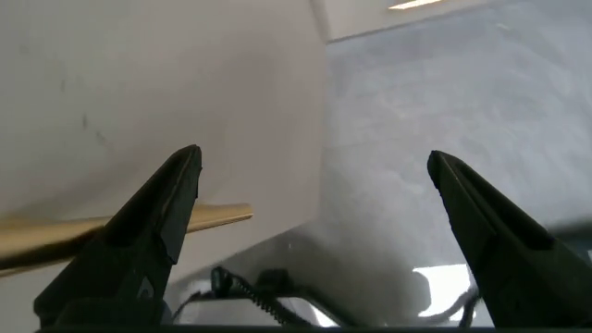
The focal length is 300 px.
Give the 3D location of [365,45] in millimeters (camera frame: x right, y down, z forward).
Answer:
(190, -325, 815)

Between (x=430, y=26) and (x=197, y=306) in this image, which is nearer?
(x=197, y=306)

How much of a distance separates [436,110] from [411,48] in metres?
0.176

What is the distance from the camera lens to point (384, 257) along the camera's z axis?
29.35 inches

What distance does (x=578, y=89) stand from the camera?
68.5 centimetres

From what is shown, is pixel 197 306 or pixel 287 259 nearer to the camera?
pixel 197 306

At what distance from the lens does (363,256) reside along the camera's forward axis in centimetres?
75.8

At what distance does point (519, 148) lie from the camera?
0.705 metres

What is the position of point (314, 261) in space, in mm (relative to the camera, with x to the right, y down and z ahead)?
(51, 247, 788)

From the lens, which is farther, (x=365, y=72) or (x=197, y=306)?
(x=365, y=72)

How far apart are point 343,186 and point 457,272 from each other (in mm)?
332

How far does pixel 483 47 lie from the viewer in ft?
2.432

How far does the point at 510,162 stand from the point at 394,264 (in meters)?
0.363

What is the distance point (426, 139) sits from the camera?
0.756m

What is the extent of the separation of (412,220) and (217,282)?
47.1 centimetres

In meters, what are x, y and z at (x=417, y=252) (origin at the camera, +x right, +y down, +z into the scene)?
(0.295, 0.209, 0.728)

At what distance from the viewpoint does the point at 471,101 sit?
73.9cm

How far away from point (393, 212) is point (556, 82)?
0.478 metres

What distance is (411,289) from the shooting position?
72.5 centimetres

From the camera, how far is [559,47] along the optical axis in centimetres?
70.2

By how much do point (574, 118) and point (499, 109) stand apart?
151 millimetres
